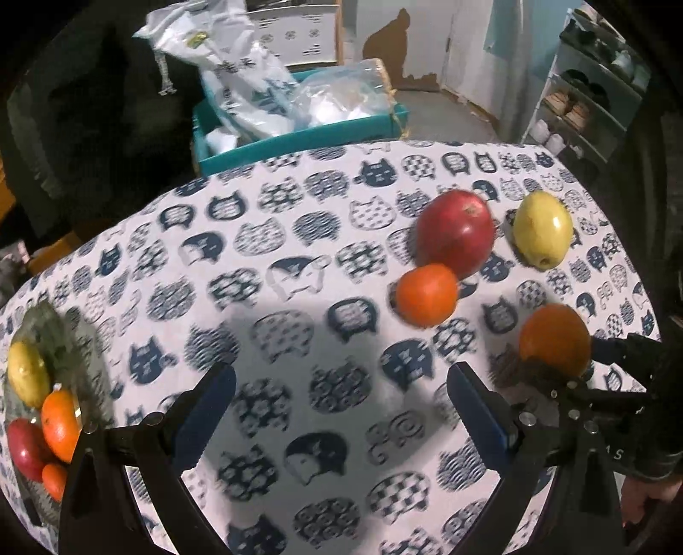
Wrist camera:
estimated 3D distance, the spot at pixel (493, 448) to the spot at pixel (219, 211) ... 25 cm.
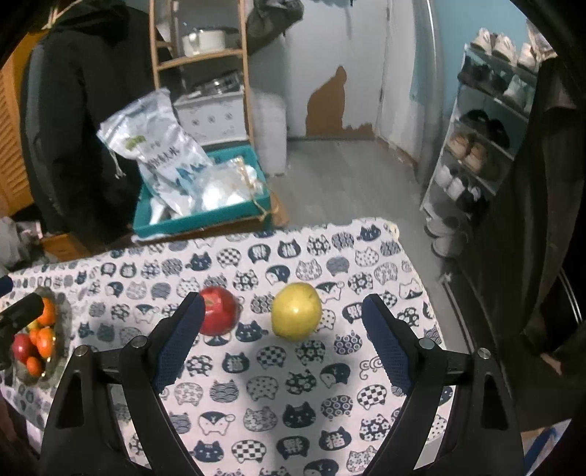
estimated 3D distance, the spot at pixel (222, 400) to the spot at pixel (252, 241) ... 26 cm.
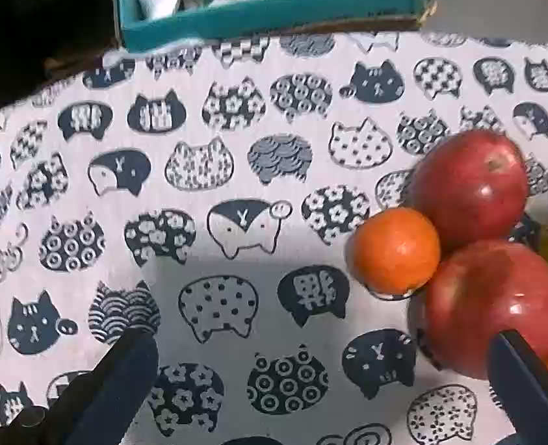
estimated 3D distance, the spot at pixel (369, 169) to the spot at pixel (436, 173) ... 6 cm.
